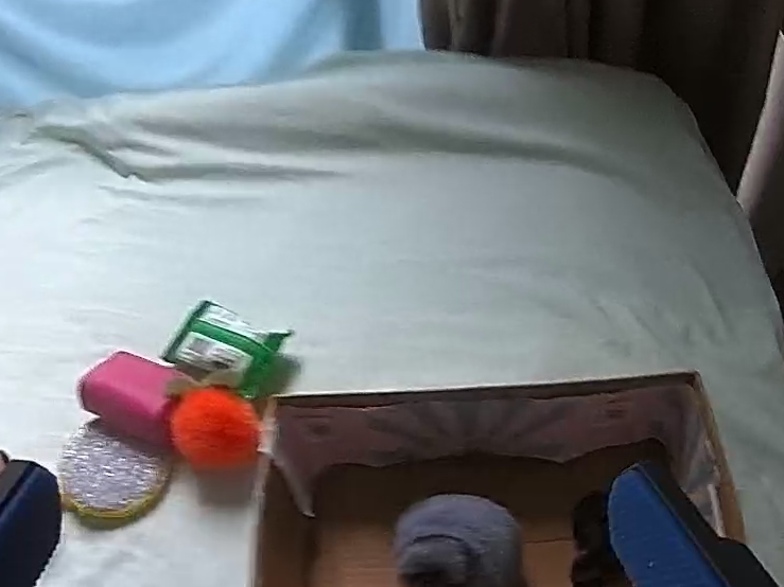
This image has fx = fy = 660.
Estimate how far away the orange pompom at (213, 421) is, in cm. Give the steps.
True size: about 6.6 cm
Edge pixels: (211, 387), (218, 468)
Apparent size = sqrt((218 - 211)^2 + (468 - 387)^2) = 81 px
Distance = focal length * true size / apparent size = 660 * 6.6 / 81 = 53.8 cm
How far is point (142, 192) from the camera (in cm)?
77.5
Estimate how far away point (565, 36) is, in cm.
81.3
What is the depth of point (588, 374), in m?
0.530
